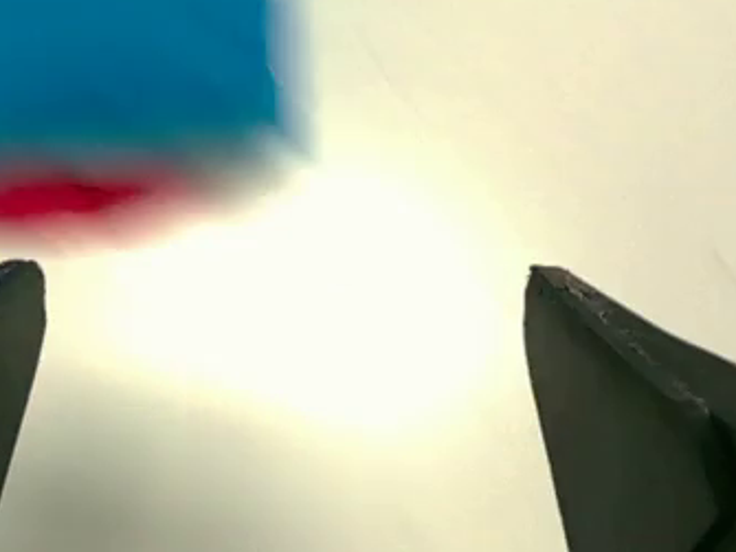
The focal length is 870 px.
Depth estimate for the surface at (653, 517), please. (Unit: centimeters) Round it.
10 centimeters

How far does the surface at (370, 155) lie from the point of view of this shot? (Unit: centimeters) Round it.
39 centimeters

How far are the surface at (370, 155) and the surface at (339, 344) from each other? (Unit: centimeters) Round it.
9 centimeters

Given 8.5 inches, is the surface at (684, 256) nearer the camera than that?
Nope

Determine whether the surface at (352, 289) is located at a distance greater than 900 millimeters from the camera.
Nope

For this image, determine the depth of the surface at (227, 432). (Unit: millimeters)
365 millimeters

